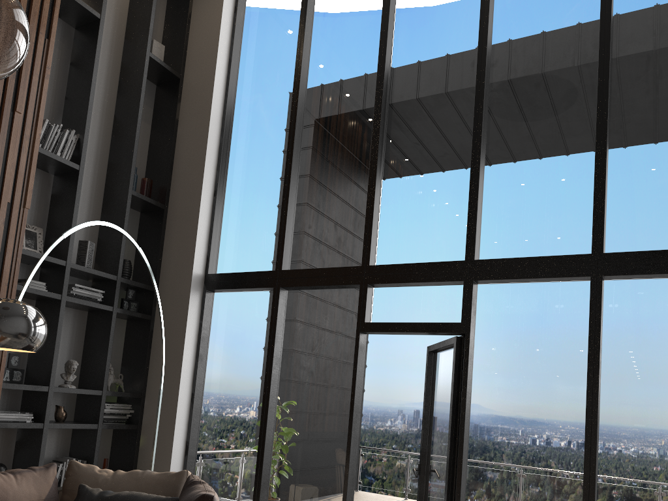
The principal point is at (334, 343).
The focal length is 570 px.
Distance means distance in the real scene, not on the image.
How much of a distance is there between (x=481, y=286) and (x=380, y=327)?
82 cm

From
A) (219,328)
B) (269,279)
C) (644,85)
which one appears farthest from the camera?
(219,328)

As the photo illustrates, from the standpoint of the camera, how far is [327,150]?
5.09 m

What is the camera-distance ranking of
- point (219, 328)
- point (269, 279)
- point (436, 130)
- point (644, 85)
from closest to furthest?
point (644, 85) < point (436, 130) < point (269, 279) < point (219, 328)

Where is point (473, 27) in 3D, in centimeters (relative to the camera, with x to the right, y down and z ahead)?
(112, -252, 455)

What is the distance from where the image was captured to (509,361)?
406 cm

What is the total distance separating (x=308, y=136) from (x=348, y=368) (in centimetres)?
219

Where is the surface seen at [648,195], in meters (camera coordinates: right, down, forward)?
(2.08, -0.98, 3.77)

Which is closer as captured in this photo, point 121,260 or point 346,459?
point 346,459

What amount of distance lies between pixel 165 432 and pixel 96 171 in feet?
8.19

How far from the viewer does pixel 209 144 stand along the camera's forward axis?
5.49m

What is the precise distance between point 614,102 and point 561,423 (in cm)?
225

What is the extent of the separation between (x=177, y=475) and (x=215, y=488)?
1721 millimetres

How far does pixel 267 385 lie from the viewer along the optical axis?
16.2 feet

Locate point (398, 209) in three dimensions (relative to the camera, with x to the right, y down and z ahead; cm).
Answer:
(52, -109, 466)

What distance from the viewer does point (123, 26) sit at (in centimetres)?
551

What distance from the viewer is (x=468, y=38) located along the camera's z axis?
4.56 m

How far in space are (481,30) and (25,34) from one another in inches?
158

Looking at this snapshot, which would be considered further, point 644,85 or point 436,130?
point 436,130

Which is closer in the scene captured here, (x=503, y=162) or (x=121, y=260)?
(x=503, y=162)

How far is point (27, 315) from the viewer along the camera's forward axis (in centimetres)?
241

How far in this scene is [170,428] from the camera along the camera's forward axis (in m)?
5.19

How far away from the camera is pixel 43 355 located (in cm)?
464
